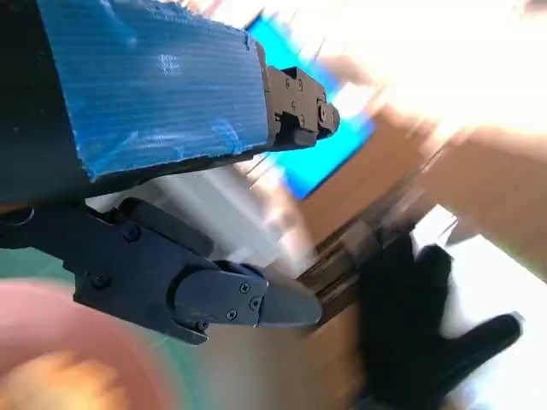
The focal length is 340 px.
Q: distance between the point at [420, 130] and the point at [380, 146], in meters? Leave out the unit.
=> 0.48
Q: distance between the point at [338, 193] and the point at [493, 79], in meters? Leave out the unit.
=> 1.84
Q: distance between the point at [502, 76] and the point at [240, 238], in meters? Leave out the unit.
=> 3.19
